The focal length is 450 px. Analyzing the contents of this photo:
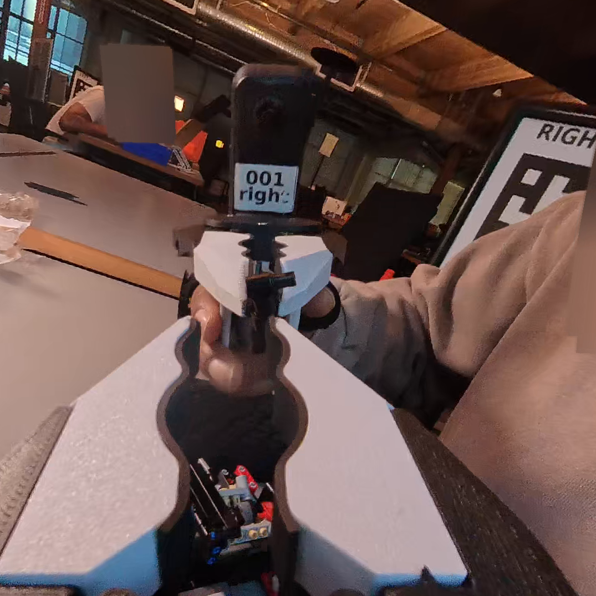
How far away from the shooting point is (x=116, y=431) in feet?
0.27

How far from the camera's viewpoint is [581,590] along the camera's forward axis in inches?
7.42

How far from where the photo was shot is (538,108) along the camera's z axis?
0.74 m

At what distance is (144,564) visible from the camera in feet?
0.20

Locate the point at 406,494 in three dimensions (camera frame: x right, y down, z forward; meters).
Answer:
(0.018, 0.034, 0.075)

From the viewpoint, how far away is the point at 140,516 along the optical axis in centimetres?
6.4

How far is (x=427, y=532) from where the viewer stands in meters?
0.07

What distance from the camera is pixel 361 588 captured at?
0.06m

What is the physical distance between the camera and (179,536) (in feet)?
0.21

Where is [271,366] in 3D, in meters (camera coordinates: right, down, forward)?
(-0.008, 0.021, 0.124)

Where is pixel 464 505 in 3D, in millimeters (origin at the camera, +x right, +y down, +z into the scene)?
(27, 35, 74)

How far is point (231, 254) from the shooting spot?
0.626 feet
